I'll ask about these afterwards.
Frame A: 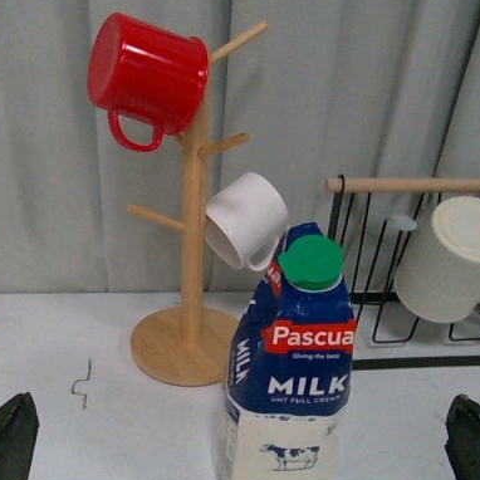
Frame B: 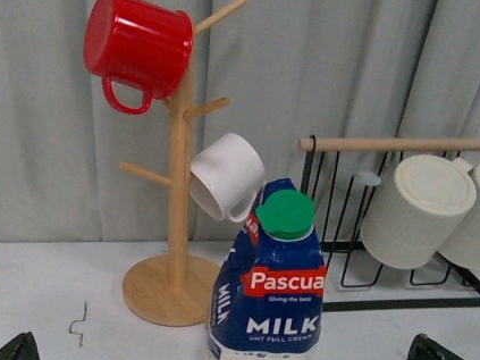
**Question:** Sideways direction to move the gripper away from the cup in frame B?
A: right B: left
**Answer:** A

